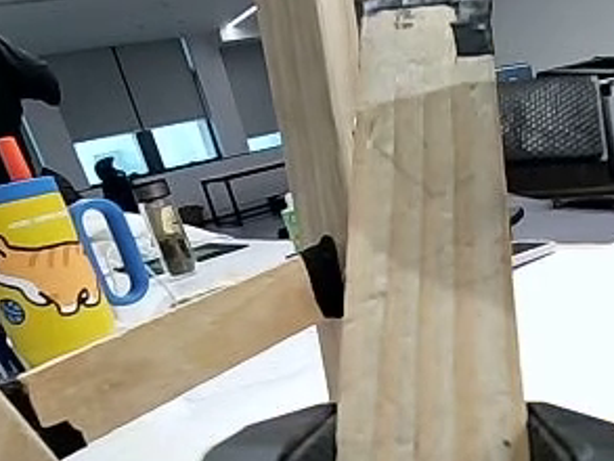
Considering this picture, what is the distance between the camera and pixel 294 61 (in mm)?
245

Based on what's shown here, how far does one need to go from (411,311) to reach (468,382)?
0.051ft

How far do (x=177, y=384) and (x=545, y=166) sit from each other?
123 millimetres

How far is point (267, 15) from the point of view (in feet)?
0.835

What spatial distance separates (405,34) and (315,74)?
97mm

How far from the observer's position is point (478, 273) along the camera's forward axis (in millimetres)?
100

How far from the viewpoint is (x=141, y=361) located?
0.633 ft

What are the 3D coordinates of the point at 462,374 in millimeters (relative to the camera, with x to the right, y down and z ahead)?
(22, 21, 89)

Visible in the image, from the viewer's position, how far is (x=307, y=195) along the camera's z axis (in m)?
0.241

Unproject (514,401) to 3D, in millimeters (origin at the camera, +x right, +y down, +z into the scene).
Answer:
(29, 24, 85)

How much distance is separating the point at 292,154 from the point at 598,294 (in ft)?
1.365

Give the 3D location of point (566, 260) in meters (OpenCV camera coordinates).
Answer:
(0.289, 0.029, 0.685)

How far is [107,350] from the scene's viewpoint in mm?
189

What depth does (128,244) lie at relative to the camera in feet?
2.131

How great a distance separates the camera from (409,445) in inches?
3.30

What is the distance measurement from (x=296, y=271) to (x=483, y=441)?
14.7cm

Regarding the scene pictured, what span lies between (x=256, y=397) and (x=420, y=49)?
1.453 feet

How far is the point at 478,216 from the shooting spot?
10.7 centimetres
